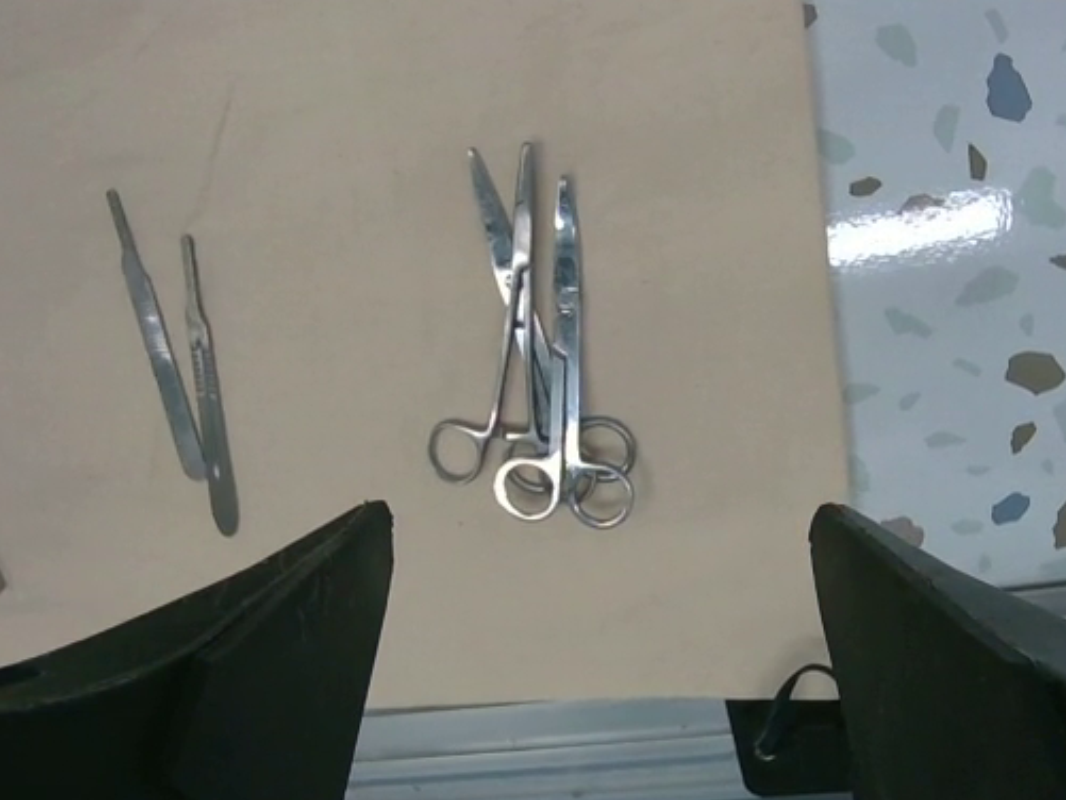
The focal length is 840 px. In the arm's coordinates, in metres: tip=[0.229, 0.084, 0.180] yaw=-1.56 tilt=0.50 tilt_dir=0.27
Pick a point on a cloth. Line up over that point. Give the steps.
Cloth: at (337, 92)
Where the gripper would land: (671, 294)
Gap right in the image ≈ -0.118 m
Gap up in the image ≈ 0.069 m
Image right, in the arm's axes = (cos(yaw), sin(yaw)) = (cos(-1.56), sin(-1.56)) = (0.011, -1.000)
Image up, in the arm's axes = (-sin(yaw), cos(yaw)) = (1.000, 0.011)
Move = gap right × image right + gap up × image up = -0.118 × (0.011, -1.000) + 0.069 × (1.000, 0.011) = (0.068, 0.119) m
Goal = tip + move = (0.229, 0.084) + (0.068, 0.119) = (0.297, 0.203) m
Distance to move = √(0.068² + 0.119²) = 0.137 m
Already lined up (within 0.02 m)? 0.137 ≥ 0.02, so no
